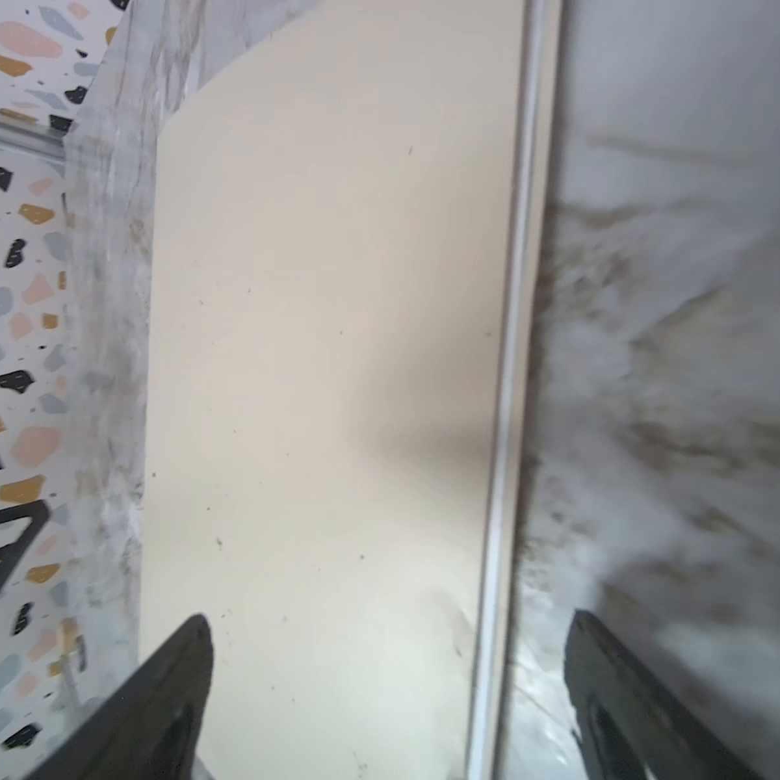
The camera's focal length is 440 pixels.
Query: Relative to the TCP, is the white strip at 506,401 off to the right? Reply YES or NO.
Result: YES
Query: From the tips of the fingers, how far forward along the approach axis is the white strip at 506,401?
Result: 0.035 m
